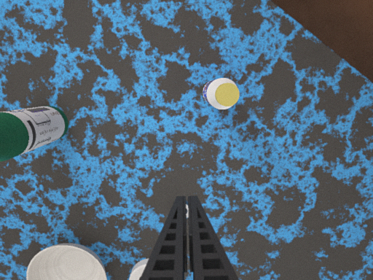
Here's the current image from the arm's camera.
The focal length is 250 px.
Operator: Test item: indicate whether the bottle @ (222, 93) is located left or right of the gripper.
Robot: Right
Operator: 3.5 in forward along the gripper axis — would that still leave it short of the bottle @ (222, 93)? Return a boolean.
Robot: True
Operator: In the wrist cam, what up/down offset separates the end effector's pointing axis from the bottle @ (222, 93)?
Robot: Up 1.8 in
